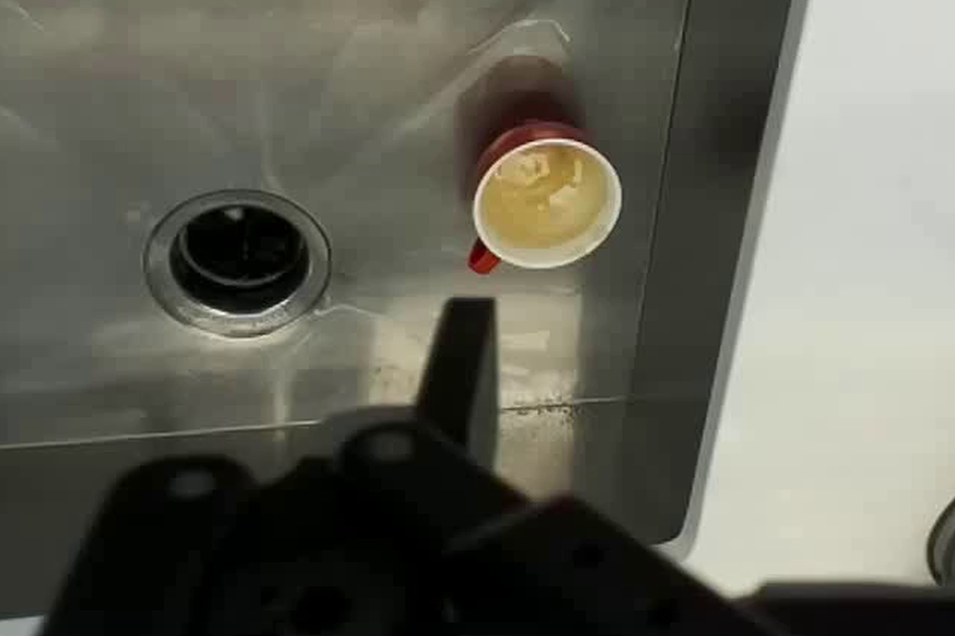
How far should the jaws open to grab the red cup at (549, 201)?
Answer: About 9.2 cm.
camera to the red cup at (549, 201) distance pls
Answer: About 71.6 cm.
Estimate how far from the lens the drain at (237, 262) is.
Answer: About 72.8 cm.
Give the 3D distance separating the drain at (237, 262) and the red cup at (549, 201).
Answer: About 21.0 cm.
